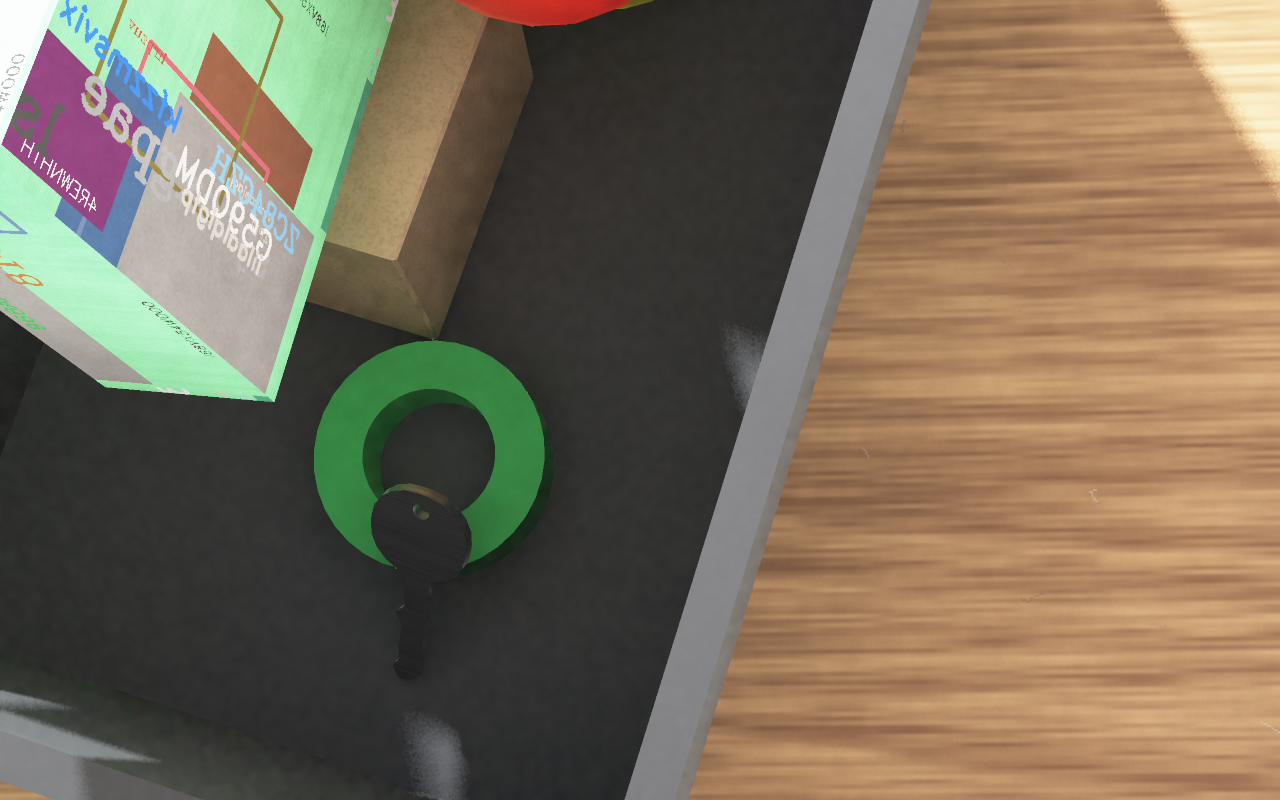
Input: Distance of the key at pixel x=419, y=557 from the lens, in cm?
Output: 37.9
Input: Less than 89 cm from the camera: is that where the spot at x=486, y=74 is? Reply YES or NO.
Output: YES
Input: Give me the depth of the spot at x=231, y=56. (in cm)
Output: 29.3
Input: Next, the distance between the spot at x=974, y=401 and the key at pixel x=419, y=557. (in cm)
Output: 14.1
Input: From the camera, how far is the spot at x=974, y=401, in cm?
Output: 40.9
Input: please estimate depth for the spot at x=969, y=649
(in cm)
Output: 39.9
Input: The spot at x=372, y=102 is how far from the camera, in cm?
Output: 36.5
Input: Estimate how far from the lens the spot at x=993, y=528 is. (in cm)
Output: 40.3
